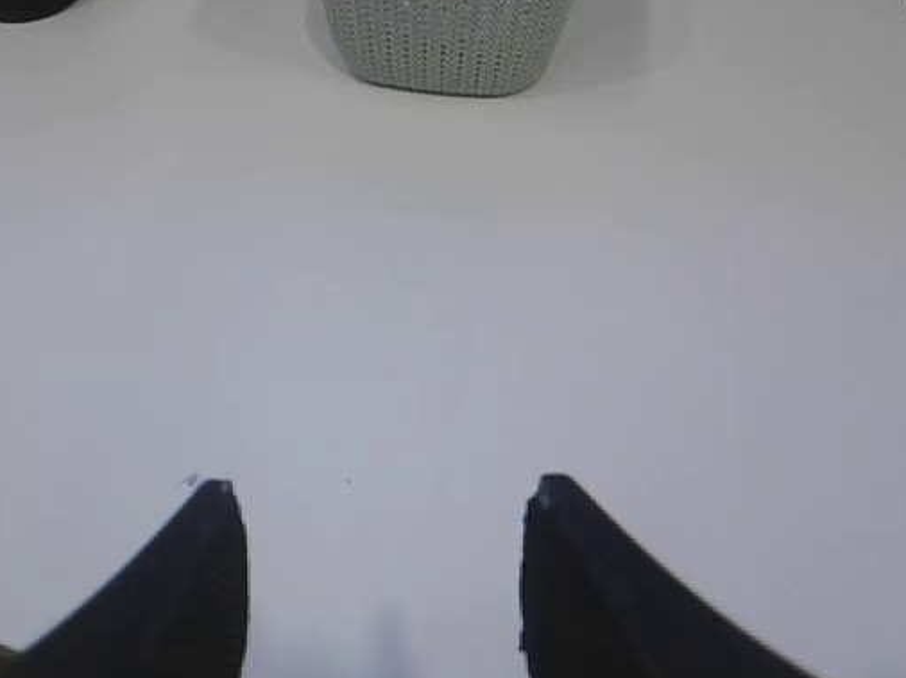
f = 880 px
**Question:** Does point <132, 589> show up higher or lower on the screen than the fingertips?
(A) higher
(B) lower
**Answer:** B

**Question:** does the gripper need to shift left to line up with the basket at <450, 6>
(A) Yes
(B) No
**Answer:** B

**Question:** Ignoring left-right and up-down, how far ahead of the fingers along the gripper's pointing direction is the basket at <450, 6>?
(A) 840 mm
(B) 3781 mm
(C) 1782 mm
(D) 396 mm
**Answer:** D

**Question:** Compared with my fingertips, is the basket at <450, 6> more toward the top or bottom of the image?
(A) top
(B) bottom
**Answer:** A

